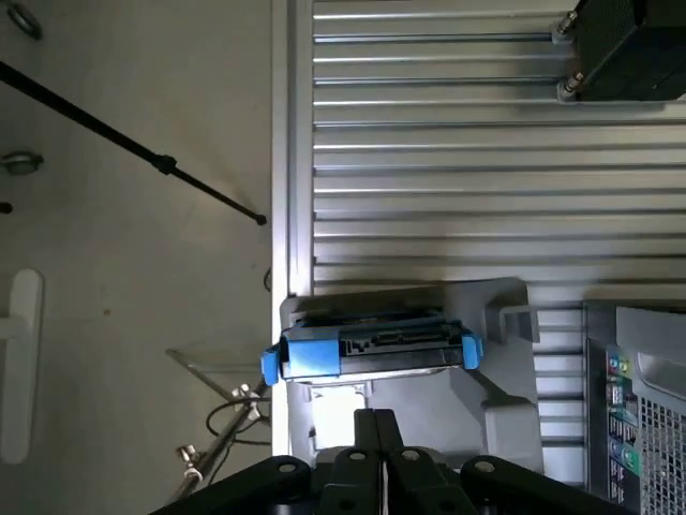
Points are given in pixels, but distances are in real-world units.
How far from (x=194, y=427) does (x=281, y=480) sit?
1275mm

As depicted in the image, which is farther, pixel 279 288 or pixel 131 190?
pixel 131 190

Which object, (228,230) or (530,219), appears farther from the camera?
(228,230)

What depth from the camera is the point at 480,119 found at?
37.3cm

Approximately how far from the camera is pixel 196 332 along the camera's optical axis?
4.018 ft

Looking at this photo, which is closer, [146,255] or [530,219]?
[530,219]

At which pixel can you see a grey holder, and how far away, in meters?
(482, 408), 0.237 meters

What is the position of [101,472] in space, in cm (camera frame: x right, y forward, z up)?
(-71.1, 123.1, -62.0)

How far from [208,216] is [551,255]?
1.048m

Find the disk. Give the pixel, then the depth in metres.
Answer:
[370, 354], 0.220 metres

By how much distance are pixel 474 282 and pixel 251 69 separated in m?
1.121

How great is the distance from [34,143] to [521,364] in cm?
149.7

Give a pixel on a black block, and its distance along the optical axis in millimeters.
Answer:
(632, 48), 291 millimeters

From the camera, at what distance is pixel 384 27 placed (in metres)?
0.379

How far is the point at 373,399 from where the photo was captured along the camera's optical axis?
1.200 feet

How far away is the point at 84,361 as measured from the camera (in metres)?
1.242

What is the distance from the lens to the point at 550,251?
36.9 cm

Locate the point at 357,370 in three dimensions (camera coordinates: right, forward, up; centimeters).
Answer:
(0.8, 22.0, -5.6)

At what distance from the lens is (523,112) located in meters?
0.371

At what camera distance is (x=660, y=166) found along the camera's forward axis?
1.201 ft
